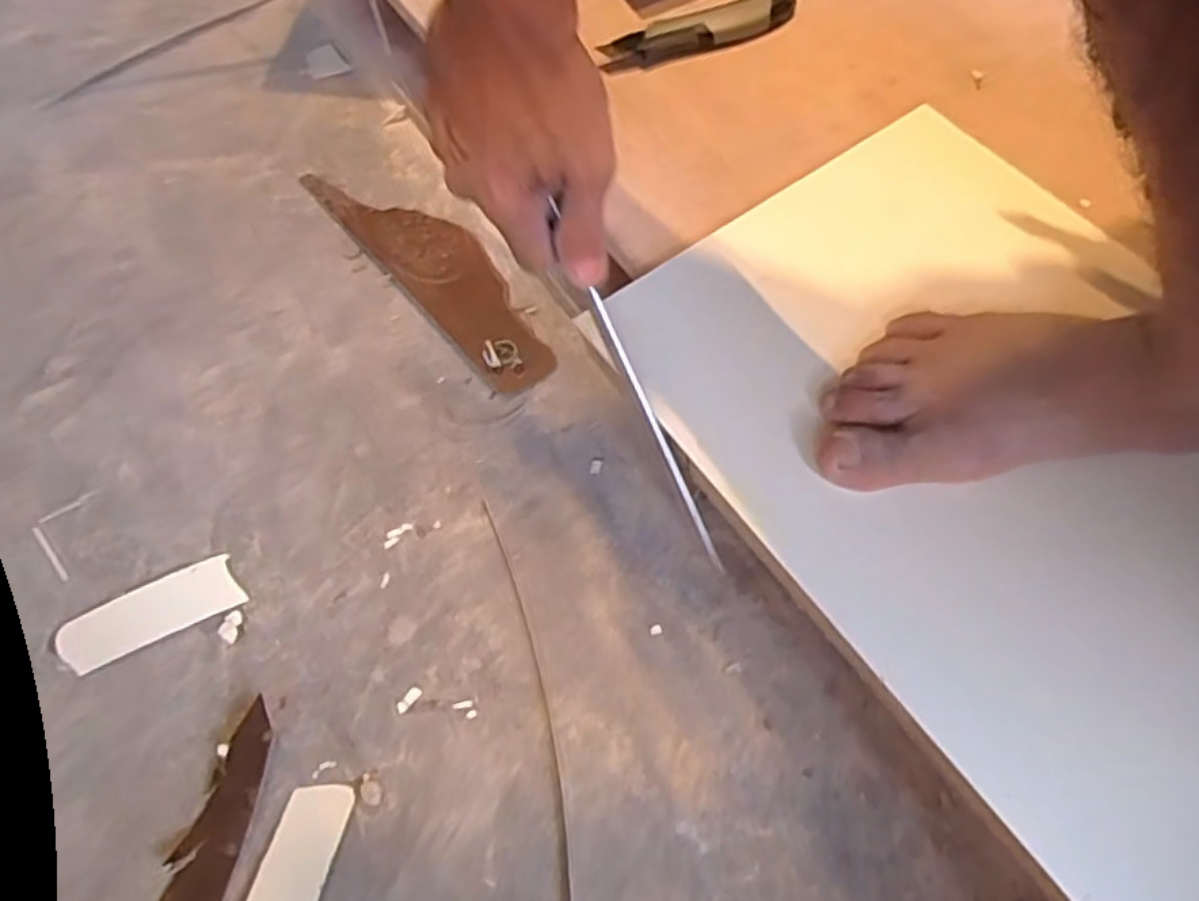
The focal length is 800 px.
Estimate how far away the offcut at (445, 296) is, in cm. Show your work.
Endpoints: (311, 173), (516, 393)
Real size: about 26.8 cm
Size in pixels = sqrt((516 - 311)^2 + (393 - 173)^2) = 301 px
Distance = focal length * real size / size in pixels = 800 * 26.8 / 301 = 71.2 cm
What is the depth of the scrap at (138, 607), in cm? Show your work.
Endpoints: (57, 655), (233, 576)
Real size: about 13.8 cm
Size in pixels = sqrt((233 - 57)^2 + (655 - 576)^2) = 193 px
Distance = focal length * real size / size in pixels = 800 * 13.8 / 193 = 57.2 cm
